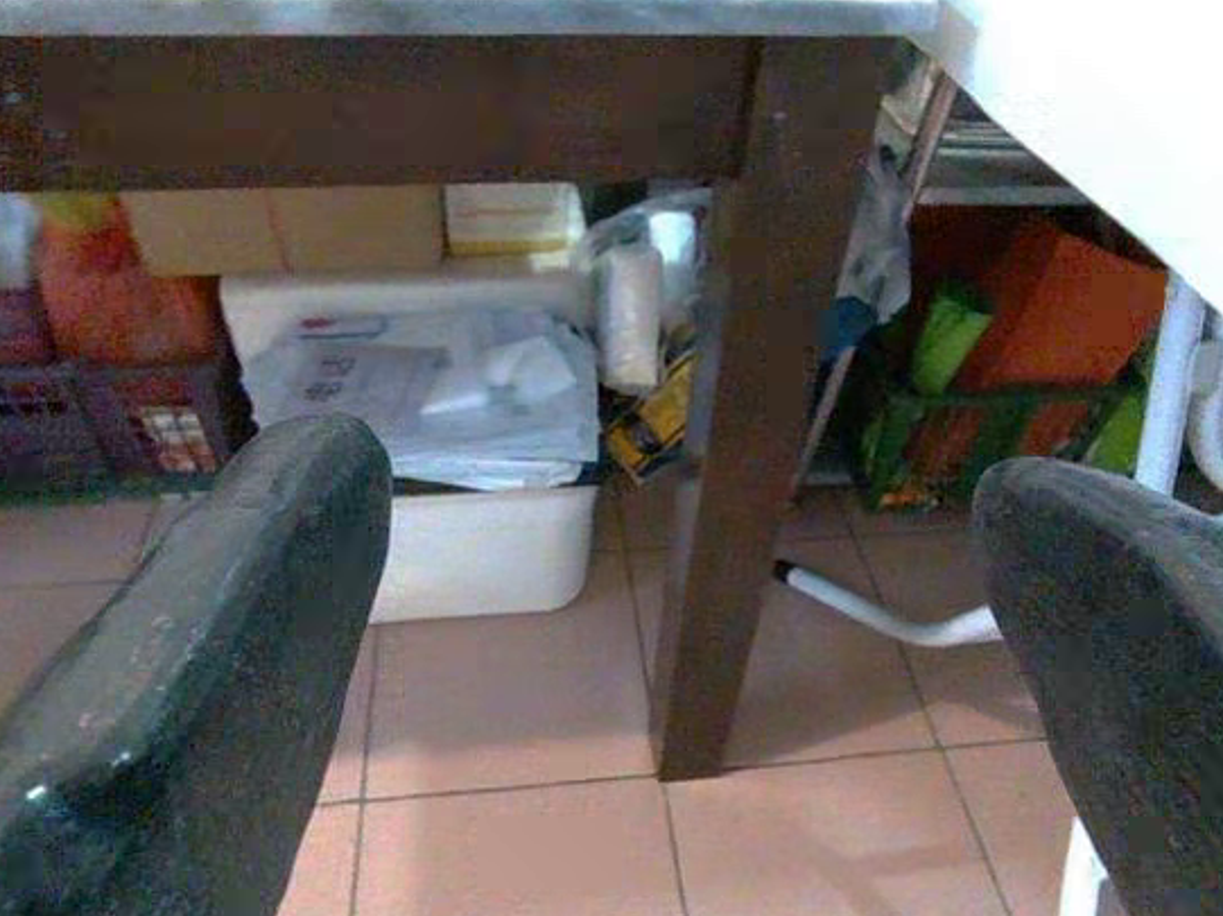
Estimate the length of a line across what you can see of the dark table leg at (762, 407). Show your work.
True size ~ 6.5 cm
Endpoints: (695, 392), (802, 417)
Size in the image = sqrt((802 - 695)**2 + (417 - 392)**2) = 110 px
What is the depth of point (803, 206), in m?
0.444
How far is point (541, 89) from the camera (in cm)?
39.7
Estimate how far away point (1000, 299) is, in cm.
90.0
